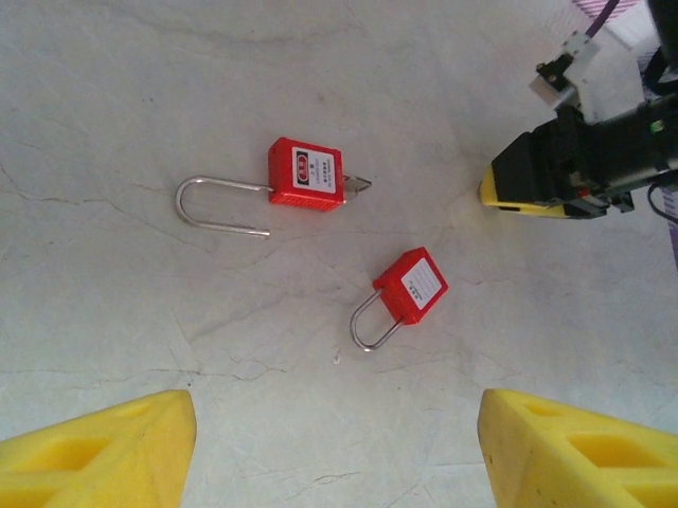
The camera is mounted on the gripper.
Let me know the depth of point (247, 178). -> 26.3 cm
From where the camera stands, is point (381, 69) or point (291, 98) closer? -> point (291, 98)
Find the depth of point (502, 488). -> 8.3 cm
